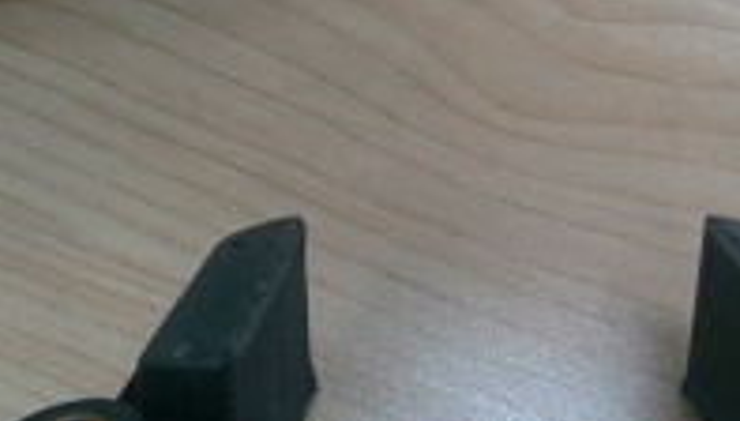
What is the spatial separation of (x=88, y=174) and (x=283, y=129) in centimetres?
3.1

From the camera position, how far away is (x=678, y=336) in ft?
0.358

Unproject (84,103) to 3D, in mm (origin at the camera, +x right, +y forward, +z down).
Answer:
(-47, 139, -18)

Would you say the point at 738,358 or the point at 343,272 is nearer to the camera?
the point at 738,358

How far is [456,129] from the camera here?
0.130 meters

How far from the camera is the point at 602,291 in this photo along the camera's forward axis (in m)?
0.113

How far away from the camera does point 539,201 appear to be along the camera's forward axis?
4.82 inches

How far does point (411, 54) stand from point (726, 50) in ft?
0.176

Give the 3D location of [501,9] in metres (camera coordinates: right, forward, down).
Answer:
(0.023, 0.144, -0.035)

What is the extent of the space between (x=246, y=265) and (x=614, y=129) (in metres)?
0.071

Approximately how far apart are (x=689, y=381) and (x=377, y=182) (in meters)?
0.054

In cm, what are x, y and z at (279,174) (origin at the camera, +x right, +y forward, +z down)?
(-1.4, 12.8, -0.5)

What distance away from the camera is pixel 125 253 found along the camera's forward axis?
123 millimetres

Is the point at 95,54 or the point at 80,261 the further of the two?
the point at 95,54

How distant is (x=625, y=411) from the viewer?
104mm

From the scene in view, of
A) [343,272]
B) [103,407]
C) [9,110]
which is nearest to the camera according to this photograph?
[103,407]

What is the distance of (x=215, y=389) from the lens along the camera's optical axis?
67 mm

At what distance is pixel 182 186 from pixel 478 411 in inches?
2.26

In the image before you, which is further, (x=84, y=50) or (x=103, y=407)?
(x=84, y=50)

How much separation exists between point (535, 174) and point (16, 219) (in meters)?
0.079

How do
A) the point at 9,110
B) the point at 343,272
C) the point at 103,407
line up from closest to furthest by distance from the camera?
the point at 103,407 < the point at 343,272 < the point at 9,110

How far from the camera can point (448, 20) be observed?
0.470 ft

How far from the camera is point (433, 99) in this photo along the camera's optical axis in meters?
0.134
